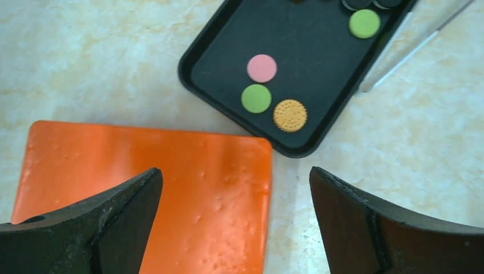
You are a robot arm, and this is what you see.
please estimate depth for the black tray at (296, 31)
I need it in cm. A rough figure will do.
Looks like 39 centimetres.
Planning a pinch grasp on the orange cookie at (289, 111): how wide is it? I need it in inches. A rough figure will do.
That'd be about 2 inches.
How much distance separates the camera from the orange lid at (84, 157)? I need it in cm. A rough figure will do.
Close to 31 centimetres.
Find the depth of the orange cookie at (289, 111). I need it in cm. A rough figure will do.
Looks like 36 centimetres.
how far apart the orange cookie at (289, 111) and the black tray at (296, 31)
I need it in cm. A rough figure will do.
My estimate is 13 centimetres.
